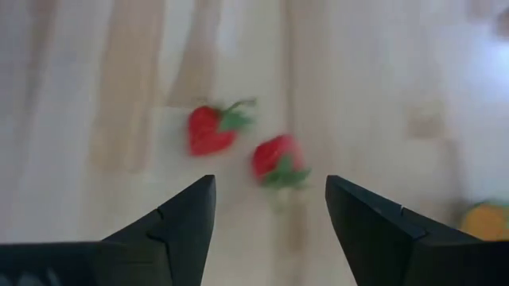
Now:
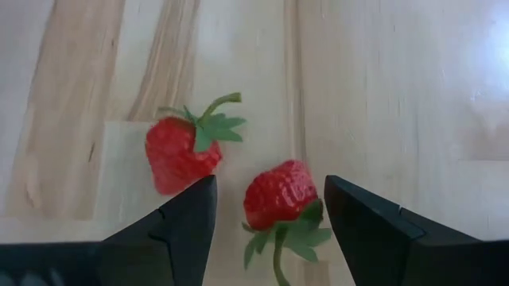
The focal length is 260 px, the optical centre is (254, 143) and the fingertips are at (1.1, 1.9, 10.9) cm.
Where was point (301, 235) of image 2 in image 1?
[289, 183]
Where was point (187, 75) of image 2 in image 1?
[211, 71]
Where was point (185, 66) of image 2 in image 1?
[210, 64]
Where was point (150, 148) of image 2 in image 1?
[189, 127]
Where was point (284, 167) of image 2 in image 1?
[278, 139]
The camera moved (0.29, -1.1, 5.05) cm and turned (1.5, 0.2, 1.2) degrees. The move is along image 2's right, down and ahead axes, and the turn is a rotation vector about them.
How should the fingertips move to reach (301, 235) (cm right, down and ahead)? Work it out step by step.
Match in image 1: (289, 183)
Lens distortion: small
Without the rotation = (289, 183) rotated by (-1.5, -0.2, -1.2) degrees = (289, 189)
Parallax in y = 189 - 235 = -46 px
Pixels from centre = 189 - 143 = 46 px
Depth = (focal length * move down - pixels from centre * move ahead) / parallax = (260 * (-1.1) - 46 * 5.05) / (-46) = (-286 - 232.3) / (-46) = -518.3 / (-46) = 11.3 cm
Right of the camera = (x - centre x) * depth / focal length = (301 - 254) * 11.3 / 260 = 2.0 cm
Down from the camera = (y - centre y) * depth / focal length = (235 - 143) * 11.3 / 260 = 4.0 cm
Offset = (right, down, depth) - fingertips = (2.0, 4.0, 11.3) - (1.1, 1.9, 10.9) = (0.9, 2.1, 0.4) cm
Would closing now pinch that exact spot? no
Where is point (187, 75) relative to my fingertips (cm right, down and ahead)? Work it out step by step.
Match in image 1: (211, 71)
Lens distortion: small
Without the rotation = (211, 71) rotated by (-1.5, -0.2, -1.2) degrees = (209, 79)
Parallax in x = 209 - 187 = 22 px
Pixels from centre = 209 - 254 = -45 px
Depth = (focal length * move right - pixels from centre * move ahead) / parallax = (260 * 0.29 - (-45) * 5.05) / 22 = (75.4 - (-227.25)) / 22 = 302.65 / 22 = 13.8 cm
Right of the camera = (x - centre x) * depth / focal length = (187 - 254) * 13.8 / 260 = -3.6 cm
Down from the camera = (y - centre y) * depth / focal length = (75 - 143) * 13.8 / 260 = -3.6 cm
Offset = (right, down, depth) - fingertips = (-3.6, -3.6, 13.8) - (1.1, 1.9, 10.9) = (-4.7, -5.5, 2.9) cm
Would closing now pinch that exact spot? no
